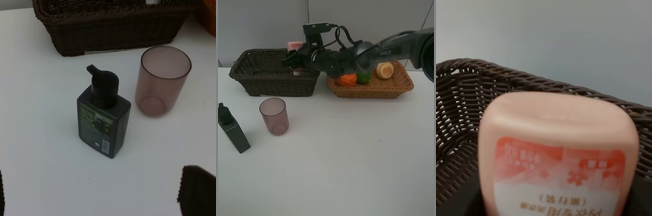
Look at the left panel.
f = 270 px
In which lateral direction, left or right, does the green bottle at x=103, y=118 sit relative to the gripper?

right

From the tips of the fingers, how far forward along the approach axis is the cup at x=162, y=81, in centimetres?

24.5

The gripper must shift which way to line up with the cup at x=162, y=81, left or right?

right

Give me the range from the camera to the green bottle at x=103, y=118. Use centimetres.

33.0

